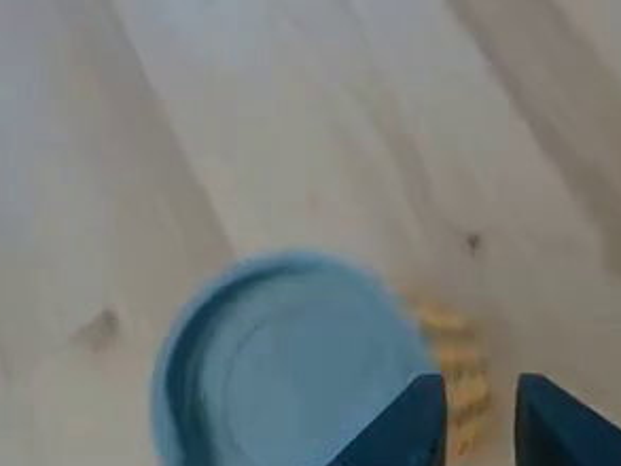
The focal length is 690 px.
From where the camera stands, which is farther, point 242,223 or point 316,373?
point 242,223

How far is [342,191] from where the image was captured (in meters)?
0.204

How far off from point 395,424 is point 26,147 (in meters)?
0.212

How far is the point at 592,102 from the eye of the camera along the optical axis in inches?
7.00

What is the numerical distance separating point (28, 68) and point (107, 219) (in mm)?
67

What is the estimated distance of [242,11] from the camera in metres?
0.229

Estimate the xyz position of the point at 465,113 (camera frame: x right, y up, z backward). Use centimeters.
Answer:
(4.4, 3.4, -19.2)

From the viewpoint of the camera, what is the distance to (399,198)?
0.196m

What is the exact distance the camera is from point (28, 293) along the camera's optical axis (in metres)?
0.246

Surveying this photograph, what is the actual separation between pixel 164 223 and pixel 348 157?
0.212 ft

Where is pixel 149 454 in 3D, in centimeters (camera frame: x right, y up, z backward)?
(-4.9, -6.9, -21.7)

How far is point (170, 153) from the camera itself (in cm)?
23.1

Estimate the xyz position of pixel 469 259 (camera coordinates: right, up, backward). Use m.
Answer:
(0.044, -0.007, -0.185)

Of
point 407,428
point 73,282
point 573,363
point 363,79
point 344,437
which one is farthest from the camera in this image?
point 73,282

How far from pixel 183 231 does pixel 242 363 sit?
0.089 m

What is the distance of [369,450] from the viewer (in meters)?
0.075

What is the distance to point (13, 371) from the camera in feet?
0.800

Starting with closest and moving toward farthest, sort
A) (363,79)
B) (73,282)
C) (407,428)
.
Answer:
(407,428) → (363,79) → (73,282)

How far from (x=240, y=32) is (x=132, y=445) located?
5.29 inches

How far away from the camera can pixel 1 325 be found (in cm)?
24.9

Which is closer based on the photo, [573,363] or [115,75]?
[573,363]
